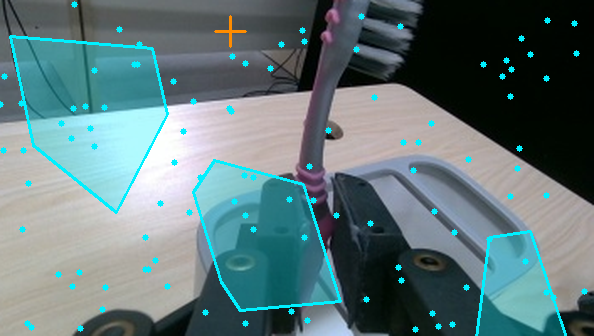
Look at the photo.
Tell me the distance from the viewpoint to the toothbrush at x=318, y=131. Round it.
9 cm

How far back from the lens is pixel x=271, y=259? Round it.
8 cm

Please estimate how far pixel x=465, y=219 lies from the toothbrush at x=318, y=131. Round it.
13 cm

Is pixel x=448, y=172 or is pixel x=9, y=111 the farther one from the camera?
pixel x=9, y=111

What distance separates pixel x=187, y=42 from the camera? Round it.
151 cm

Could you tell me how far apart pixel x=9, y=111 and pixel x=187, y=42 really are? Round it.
71 cm

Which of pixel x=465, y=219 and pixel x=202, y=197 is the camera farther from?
pixel x=202, y=197

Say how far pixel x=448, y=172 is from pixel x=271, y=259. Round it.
15 cm

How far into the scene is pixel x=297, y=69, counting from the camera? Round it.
225 cm

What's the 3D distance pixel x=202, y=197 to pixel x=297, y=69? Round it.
204 cm

